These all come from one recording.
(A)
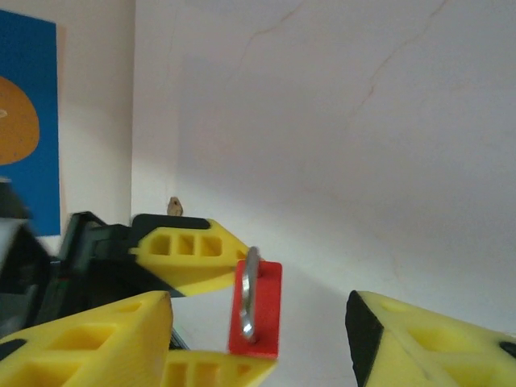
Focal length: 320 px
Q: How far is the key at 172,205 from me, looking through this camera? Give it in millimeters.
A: 475
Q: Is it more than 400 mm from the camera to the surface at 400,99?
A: No.
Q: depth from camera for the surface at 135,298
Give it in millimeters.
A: 84
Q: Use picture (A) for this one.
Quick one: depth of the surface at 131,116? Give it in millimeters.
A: 682
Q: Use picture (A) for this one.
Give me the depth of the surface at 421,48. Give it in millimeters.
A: 184
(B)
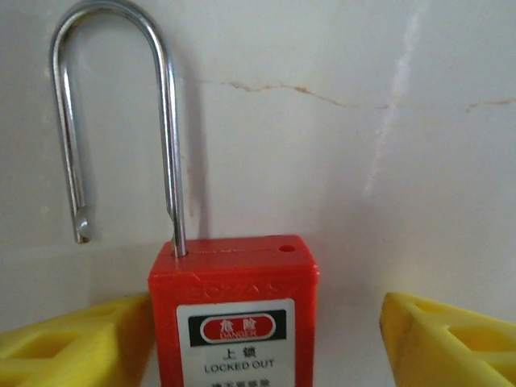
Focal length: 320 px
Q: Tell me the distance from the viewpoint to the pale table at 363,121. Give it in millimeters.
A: 85
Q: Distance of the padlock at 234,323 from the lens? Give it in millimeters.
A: 73
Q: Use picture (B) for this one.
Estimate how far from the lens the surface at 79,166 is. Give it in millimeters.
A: 81
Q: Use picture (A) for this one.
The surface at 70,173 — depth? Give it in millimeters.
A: 634
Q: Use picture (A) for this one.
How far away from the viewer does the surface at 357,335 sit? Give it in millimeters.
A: 85
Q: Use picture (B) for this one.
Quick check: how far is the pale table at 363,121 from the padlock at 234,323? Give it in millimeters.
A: 61
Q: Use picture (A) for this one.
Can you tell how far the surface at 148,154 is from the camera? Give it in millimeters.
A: 578
